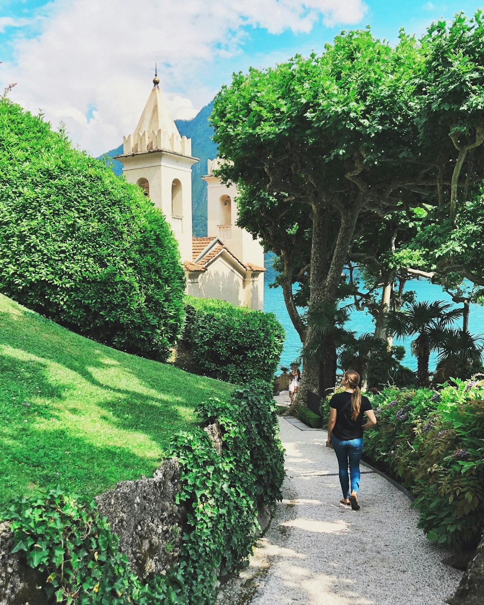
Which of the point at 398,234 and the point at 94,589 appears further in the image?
the point at 398,234

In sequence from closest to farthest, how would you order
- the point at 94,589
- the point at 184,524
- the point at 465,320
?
1. the point at 94,589
2. the point at 184,524
3. the point at 465,320

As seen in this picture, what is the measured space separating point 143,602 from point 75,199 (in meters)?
8.68

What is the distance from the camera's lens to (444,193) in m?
17.6

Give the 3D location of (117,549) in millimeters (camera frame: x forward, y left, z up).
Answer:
(3734, 875, -1731)

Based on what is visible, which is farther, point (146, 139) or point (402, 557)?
point (146, 139)

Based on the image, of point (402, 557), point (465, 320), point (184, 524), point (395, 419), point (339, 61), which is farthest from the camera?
point (465, 320)

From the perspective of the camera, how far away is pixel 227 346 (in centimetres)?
1381

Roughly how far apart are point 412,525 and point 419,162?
40.4ft

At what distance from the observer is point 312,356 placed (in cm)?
1948

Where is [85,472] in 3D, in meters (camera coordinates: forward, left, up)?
(4.29, 1.26, -1.37)

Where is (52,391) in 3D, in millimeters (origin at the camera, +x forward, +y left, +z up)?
(6301, 2238, -1057)

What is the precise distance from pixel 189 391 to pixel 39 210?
4.80m

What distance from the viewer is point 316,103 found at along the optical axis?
15203 millimetres

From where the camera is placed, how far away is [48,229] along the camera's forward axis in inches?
414

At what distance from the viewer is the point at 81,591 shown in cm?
329

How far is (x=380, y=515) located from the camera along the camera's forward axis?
24.4 feet

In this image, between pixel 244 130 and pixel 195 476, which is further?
pixel 244 130

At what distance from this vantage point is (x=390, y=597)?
16.8 ft

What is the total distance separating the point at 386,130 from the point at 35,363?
462 inches

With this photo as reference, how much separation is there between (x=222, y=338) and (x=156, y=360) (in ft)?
6.64

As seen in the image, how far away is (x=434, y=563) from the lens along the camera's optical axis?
5.75 metres

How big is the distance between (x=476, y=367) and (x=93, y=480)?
45.6 feet
